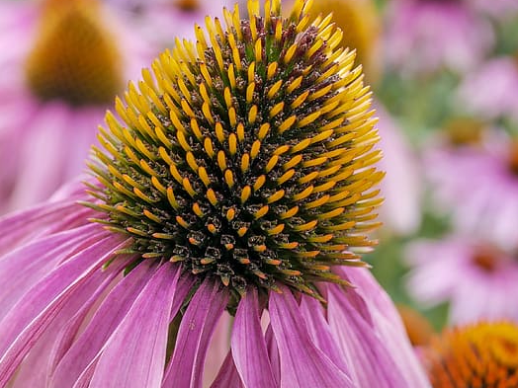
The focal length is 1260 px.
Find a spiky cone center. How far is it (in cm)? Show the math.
Location: (246, 151)
Opposite edges: (151, 255), (344, 47)
Apparent span = √((344 − 151)² + (255 − 47)²) = 284 px
Real span ≈ 3.4 cm
Depth = focal length × real span / apparent span = 1260 × 3.4 / 284 = 15.1 cm
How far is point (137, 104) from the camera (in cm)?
15.6
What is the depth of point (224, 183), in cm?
15.2
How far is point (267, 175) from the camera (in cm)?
15.2
